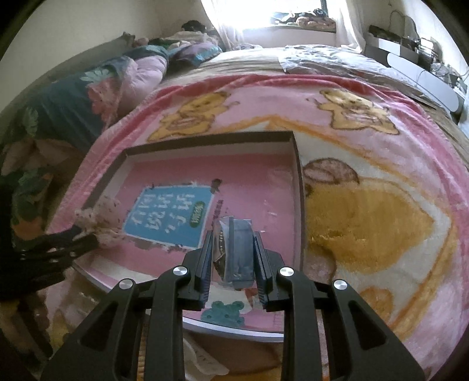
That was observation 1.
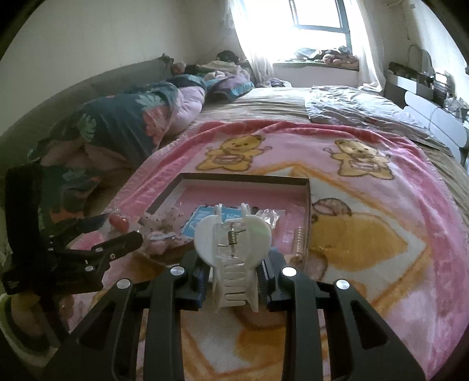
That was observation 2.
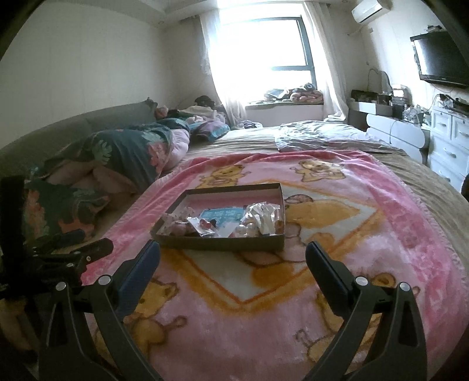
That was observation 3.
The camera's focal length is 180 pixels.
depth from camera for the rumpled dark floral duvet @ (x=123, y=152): 58.1 centimetres.
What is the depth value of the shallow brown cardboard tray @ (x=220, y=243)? 34.1 centimetres.
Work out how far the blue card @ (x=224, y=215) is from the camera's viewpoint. 46.4 centimetres.
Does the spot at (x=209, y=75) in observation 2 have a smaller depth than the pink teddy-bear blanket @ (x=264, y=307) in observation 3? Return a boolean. False
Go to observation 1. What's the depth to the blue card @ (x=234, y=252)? 10.6 centimetres.
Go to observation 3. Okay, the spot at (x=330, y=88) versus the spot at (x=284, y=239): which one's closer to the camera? The spot at (x=284, y=239).
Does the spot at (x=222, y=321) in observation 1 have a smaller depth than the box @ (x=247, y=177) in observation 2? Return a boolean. True
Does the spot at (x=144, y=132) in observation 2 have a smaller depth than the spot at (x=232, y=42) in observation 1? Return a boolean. True
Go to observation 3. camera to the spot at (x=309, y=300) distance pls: 21.5 centimetres.
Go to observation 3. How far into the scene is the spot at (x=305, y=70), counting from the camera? 260.3 centimetres.
